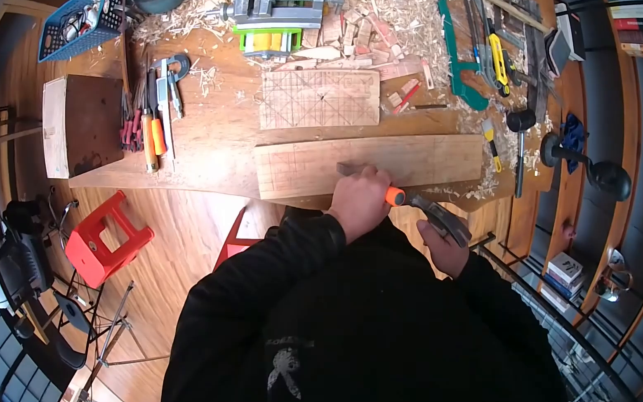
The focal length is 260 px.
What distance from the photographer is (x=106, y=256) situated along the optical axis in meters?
0.947

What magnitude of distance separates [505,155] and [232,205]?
1227mm

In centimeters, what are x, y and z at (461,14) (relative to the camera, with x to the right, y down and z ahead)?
(34.5, -45.0, 42.7)

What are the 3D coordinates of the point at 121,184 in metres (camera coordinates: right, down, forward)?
(-0.525, -0.032, 0.514)

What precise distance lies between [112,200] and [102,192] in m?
0.360

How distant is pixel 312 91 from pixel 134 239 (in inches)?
52.03

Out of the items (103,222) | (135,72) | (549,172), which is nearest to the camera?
(135,72)

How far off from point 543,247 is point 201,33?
2.174 m

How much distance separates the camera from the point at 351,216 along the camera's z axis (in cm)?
36.8

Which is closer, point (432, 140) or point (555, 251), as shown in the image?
point (432, 140)

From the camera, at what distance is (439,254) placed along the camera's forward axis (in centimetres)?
33.6

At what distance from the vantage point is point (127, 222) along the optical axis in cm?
112.8

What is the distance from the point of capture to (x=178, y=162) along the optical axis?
1.671ft

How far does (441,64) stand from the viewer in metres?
0.467

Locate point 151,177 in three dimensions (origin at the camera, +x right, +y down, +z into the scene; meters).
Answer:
(-0.409, -0.049, 0.512)

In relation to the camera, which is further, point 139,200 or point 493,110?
point 139,200

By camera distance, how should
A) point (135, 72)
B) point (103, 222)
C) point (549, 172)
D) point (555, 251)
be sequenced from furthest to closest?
point (103, 222) > point (555, 251) > point (549, 172) > point (135, 72)

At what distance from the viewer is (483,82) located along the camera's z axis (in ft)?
1.626

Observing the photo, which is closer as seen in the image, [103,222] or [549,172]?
[549,172]

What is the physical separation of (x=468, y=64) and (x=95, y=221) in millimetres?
1709

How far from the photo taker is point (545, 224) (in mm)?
1243

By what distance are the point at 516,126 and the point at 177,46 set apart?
848 millimetres

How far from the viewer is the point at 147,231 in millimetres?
1291
